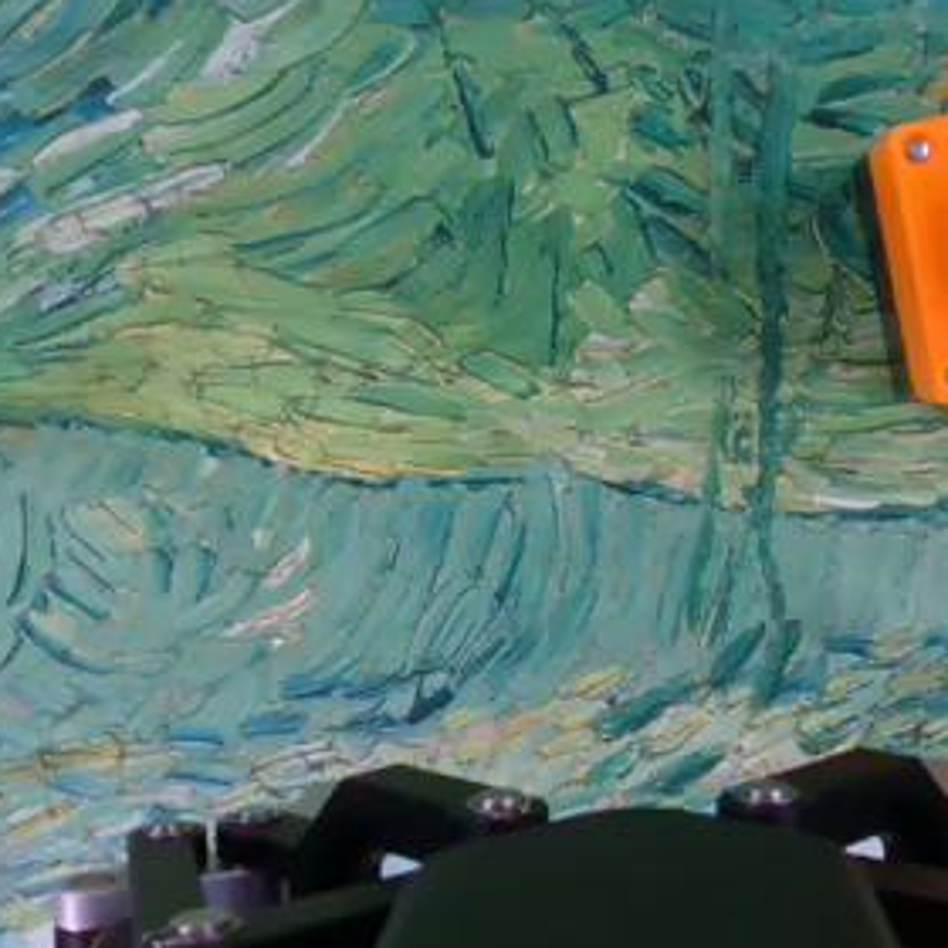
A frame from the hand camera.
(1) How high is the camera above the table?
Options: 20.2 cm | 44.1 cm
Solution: 44.1 cm
